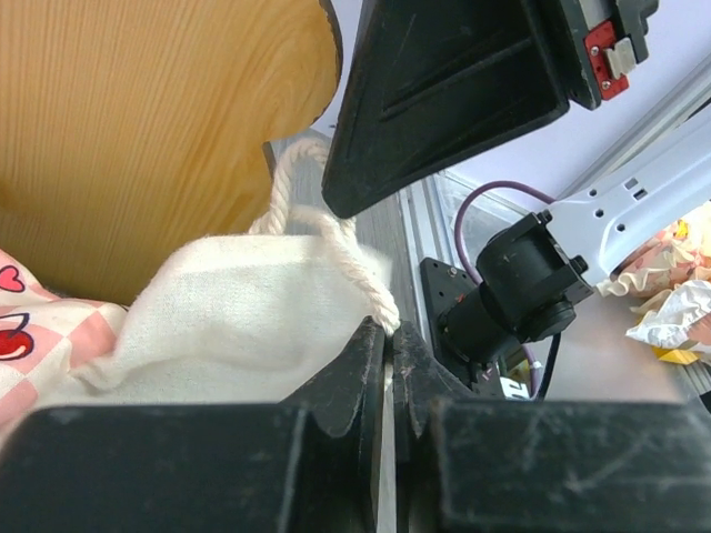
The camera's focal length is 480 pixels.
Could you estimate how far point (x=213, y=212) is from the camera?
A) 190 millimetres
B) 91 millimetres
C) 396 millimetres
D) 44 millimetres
A
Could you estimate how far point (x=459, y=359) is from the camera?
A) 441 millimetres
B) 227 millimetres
A
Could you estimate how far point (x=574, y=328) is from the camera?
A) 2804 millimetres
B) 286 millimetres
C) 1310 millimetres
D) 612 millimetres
D
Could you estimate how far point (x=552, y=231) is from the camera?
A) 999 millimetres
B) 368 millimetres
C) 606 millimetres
B
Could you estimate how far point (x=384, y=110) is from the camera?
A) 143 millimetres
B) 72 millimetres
A
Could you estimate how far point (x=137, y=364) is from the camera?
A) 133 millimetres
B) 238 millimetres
A
